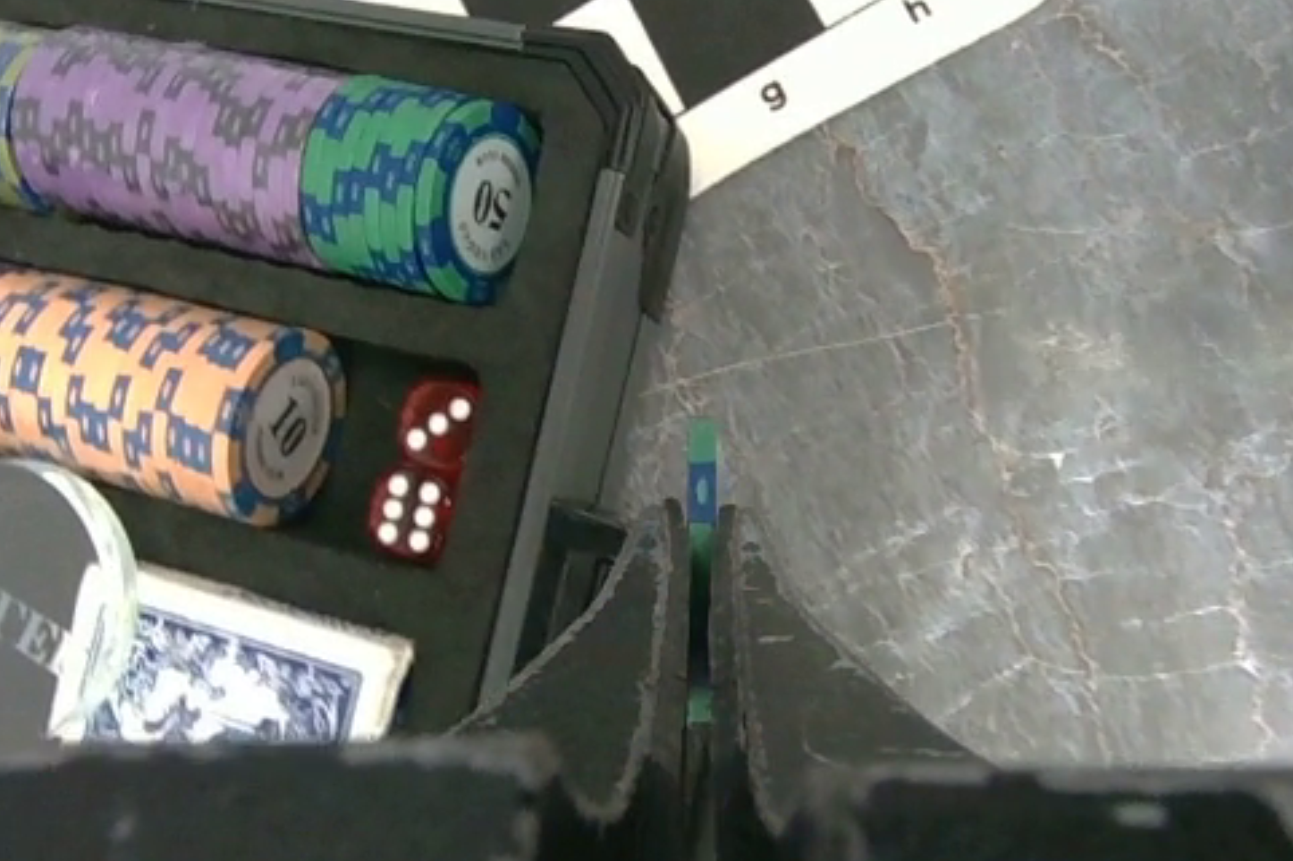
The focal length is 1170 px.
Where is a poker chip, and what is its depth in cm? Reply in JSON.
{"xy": [162, 392], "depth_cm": 21.4}
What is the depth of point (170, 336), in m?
0.220
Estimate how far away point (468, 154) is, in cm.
21.8
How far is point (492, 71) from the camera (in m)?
0.228
